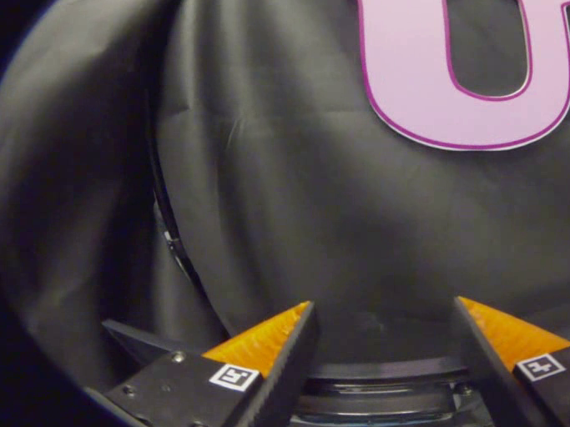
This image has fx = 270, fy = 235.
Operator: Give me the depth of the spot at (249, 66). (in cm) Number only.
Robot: 29.3
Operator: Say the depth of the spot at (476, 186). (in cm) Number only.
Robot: 25.5
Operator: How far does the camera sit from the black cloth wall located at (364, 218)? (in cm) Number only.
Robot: 31.9
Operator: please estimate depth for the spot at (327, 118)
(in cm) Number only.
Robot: 28.7
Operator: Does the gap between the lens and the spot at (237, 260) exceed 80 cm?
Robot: no
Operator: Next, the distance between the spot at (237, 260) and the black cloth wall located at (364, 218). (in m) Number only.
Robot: 0.169
